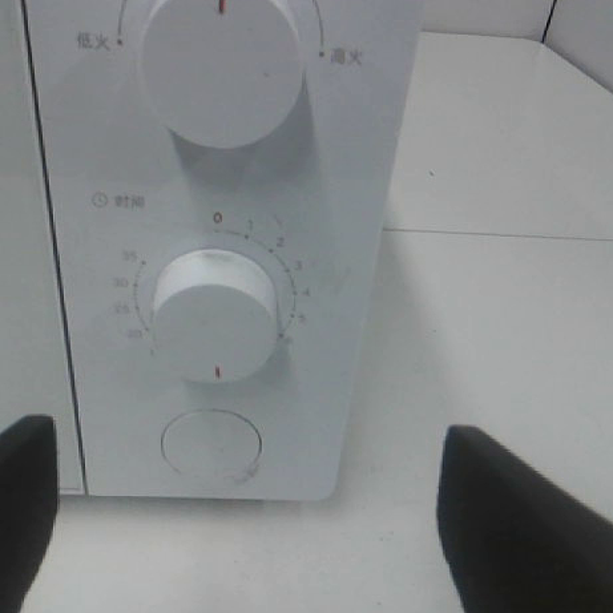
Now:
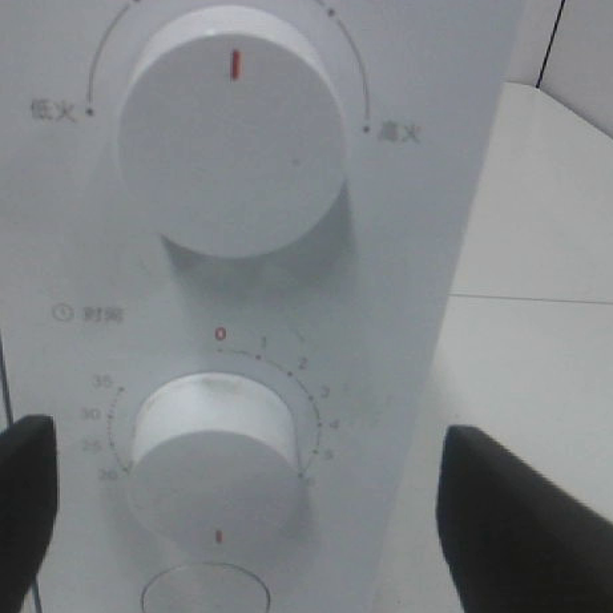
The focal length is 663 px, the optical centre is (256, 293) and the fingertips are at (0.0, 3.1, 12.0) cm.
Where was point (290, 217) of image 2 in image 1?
[263, 119]
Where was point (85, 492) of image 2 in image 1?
[117, 347]
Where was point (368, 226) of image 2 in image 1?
[326, 131]
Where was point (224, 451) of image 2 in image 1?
[220, 302]
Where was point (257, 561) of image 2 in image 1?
[250, 409]
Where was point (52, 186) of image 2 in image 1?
[92, 99]
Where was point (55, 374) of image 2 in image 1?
[94, 250]
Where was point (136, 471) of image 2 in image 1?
[155, 319]
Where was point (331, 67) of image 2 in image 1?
[294, 5]
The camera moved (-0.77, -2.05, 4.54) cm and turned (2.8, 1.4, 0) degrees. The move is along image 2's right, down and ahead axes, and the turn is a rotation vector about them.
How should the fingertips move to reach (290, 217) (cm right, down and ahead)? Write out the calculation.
Same point in image 1: (263, 119)
Lens distortion: small
Corrected for the turn = (263, 119) rotated by (-2.8, -1.4, 0) degrees = (247, 153)
Shift in y = 153 - 217 = -64 px
Pixels from centre = 153 - 293 = -140 px
Depth = (focal length × move down - pixels from centre × move ahead) / shift = (663 × (-2.05) - (-140) × 4.54) / (-64) = (-1359.15 - (-635.6)) / (-64) = -723.55 / (-64) = 11.3 cm
Right of the camera = (x - centre x) × depth / focal length = (290 - 256) × 11.3 / 663 = 0.6 cm
Down from the camera = (y - centre y) × depth / focal length = (217 - 293) × 11.3 / 663 = -1.3 cm
From the fingertips = (right, down, depth) - fingertips = (0.6, -1.3, 11.3) - (0.0, 3.1, 12.0) = (0.6, -4.4, -0.7) cm
Between the fingers? no
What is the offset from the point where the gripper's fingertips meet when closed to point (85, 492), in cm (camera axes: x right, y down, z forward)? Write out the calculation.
Same point in image 1: (117, 347)
Lens distortion: small
Corrected for the turn = (117, 347) rotated by (-2.8, -1.4, 0) degrees = (99, 380)
Shift in y = 380 - 492 = -112 px
Pixels from centre = 380 - 293 = 87 px
Depth = (focal length × move down - pixels from centre × move ahead) / shift = (663 × (-2.05) - 87 × 4.54) / (-112) = (-1359.15 - 394.98) / (-112) = -1754.13 / (-112) = 15.7 cm
Right of the camera = (x - centre x) × depth / focal length = (85 - 256) × 15.7 / 663 = -4.0 cm
Down from the camera = (y - centre y) × depth / focal length = (492 - 293) × 15.7 / 663 = 4.7 cm
From the fingertips = (right, down, depth) - fingertips = (-4.0, 4.7, 15.7) - (0.0, 3.1, 12.0) = (-4.0, 1.6, 3.7) cm
Between the fingers? no
